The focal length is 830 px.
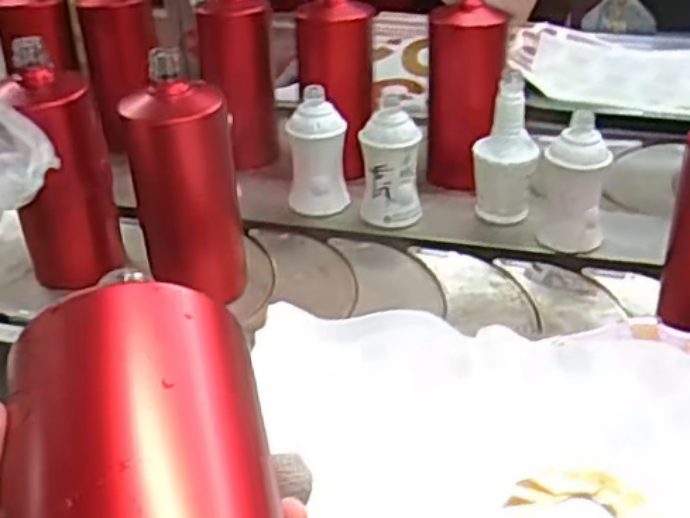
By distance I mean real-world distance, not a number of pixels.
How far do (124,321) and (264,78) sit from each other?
0.697 meters

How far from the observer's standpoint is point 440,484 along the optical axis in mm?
500

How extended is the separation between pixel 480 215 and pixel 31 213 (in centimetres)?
41.4

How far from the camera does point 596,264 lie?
0.743 metres

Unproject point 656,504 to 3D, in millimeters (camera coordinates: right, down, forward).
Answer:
(181, 142, 482)

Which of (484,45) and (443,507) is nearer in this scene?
(443,507)

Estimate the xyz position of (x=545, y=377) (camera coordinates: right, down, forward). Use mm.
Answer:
(137, 81, 567)

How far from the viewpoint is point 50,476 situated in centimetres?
24.0

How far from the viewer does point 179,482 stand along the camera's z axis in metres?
0.244

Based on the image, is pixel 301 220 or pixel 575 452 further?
pixel 301 220

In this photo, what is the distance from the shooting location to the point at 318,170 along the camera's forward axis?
0.802 m

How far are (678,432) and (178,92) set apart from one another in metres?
0.435

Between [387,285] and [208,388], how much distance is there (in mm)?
473

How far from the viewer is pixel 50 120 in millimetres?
686

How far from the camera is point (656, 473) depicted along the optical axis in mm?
508

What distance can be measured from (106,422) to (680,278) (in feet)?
1.564

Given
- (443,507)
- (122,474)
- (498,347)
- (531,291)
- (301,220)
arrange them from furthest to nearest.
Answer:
(301,220)
(531,291)
(498,347)
(443,507)
(122,474)

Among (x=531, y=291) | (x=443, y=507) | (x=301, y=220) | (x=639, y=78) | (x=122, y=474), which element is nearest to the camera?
(x=122, y=474)

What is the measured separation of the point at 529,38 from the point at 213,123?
66.8 cm

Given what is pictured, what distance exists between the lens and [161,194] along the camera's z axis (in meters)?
0.669

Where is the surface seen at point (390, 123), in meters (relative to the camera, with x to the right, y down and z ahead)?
(0.042, -0.125, 0.769)

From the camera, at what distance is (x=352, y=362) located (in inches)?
22.58

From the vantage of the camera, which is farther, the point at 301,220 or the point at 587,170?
the point at 301,220
